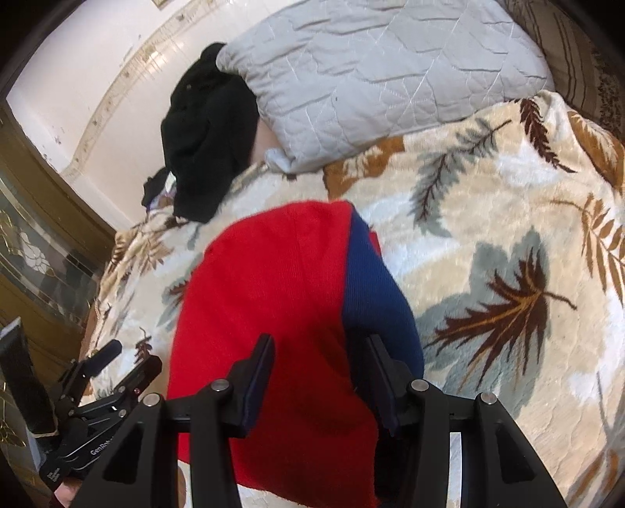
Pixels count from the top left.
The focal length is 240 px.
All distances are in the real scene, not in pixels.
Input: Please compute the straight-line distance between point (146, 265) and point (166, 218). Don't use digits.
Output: Twelve centimetres.
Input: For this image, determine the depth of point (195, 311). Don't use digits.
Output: Eighteen centimetres.
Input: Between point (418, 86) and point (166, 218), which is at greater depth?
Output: Point (166, 218).
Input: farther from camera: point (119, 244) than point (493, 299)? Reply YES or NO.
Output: YES.
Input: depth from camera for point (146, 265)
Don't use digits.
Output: Forty-four centimetres.
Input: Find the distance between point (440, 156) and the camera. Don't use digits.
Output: Twenty-two centimetres.
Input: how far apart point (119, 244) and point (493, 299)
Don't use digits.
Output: Ninety centimetres.
